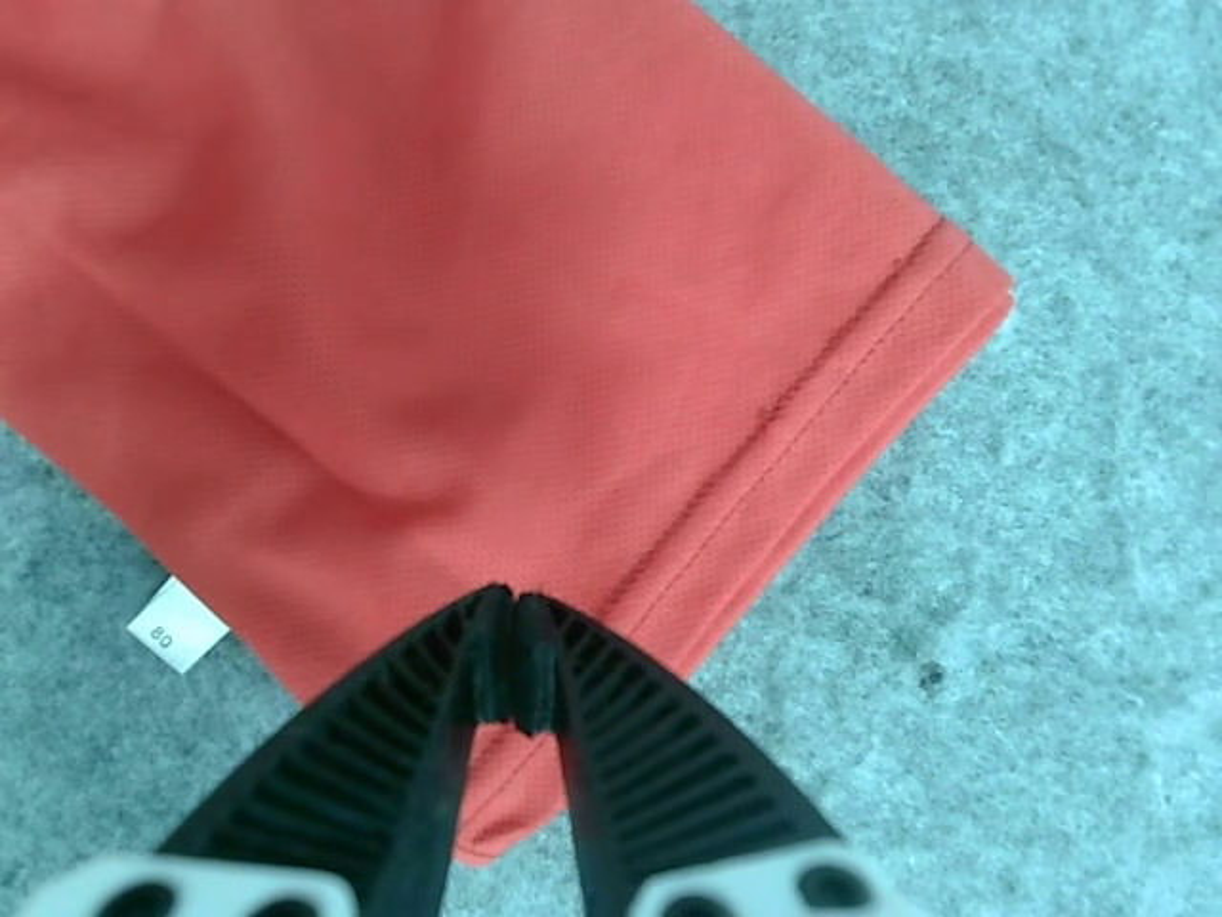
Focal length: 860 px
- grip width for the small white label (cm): 1.5
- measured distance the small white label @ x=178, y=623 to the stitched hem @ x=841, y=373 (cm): 13.8
